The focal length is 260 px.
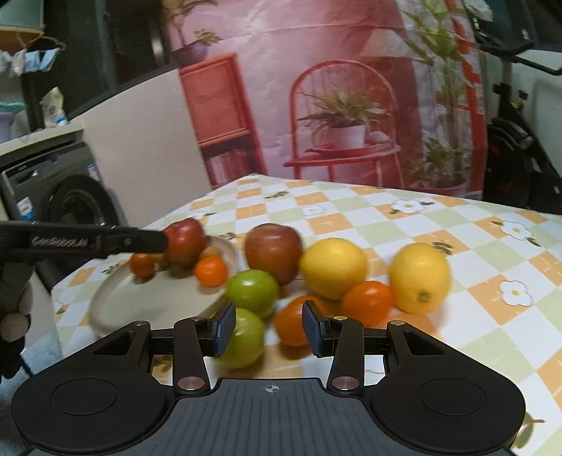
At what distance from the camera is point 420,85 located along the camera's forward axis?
2.467ft

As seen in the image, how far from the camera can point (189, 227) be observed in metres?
0.311

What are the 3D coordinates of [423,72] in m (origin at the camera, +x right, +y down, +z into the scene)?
(0.605, -0.673, 0.721)

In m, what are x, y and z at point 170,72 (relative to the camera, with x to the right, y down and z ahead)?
(-0.459, -0.803, 0.964)

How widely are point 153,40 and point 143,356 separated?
1.557 metres

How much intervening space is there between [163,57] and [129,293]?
4.276 ft

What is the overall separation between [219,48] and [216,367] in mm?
919

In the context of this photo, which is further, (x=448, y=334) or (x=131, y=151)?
(x=131, y=151)

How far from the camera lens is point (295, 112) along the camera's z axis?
0.822m

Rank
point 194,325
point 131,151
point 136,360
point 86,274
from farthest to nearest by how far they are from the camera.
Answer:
1. point 131,151
2. point 86,274
3. point 194,325
4. point 136,360

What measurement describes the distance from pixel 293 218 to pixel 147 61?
1.305 metres

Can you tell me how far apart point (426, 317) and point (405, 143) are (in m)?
0.922

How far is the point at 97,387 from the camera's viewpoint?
4.7 cm

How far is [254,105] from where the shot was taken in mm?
803

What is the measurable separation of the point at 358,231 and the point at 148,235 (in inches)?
10.14

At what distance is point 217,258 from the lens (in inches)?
11.23

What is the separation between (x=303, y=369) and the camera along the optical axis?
0.178 metres

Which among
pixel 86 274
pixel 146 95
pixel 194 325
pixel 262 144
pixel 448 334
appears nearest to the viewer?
pixel 194 325

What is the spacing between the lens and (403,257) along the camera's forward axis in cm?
18.7

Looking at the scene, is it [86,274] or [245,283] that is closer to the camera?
[245,283]

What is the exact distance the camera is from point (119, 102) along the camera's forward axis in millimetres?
1006

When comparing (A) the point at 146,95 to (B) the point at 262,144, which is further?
(A) the point at 146,95

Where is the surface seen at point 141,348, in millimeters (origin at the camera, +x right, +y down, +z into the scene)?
(-39, 32, 70)
